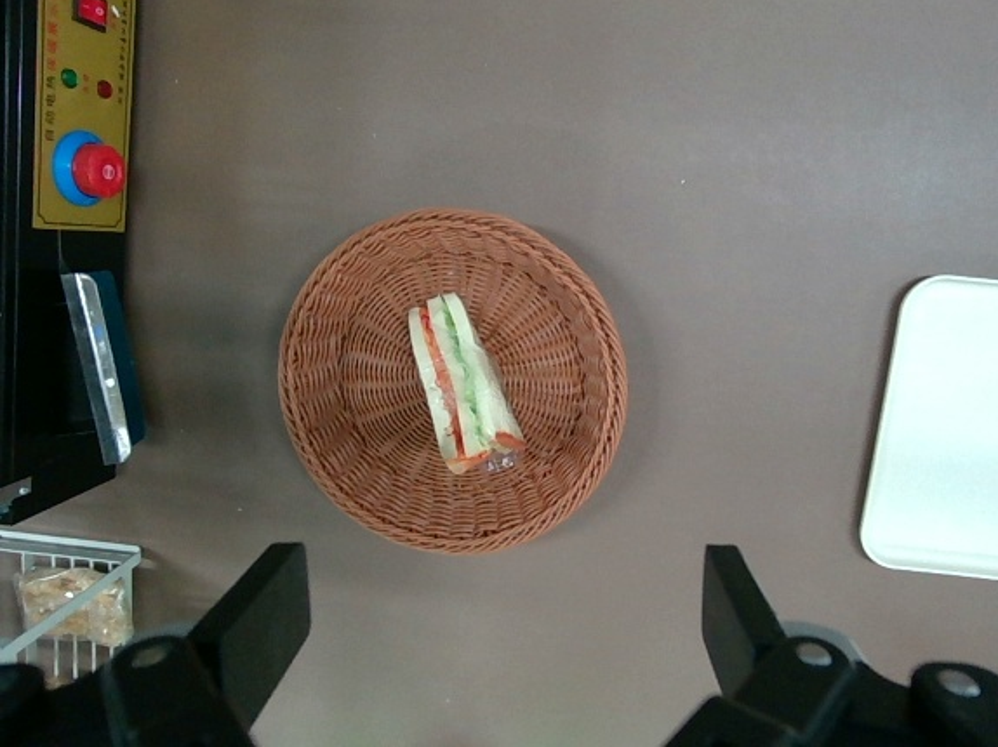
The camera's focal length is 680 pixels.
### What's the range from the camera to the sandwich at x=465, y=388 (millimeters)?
513 mm

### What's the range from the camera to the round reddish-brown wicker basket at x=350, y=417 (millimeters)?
609 mm

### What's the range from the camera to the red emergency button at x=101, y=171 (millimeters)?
528 mm

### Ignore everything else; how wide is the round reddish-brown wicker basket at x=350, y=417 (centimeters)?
29.1 cm

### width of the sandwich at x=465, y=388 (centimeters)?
5.6 cm

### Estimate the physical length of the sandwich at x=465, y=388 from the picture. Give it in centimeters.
16.3 cm

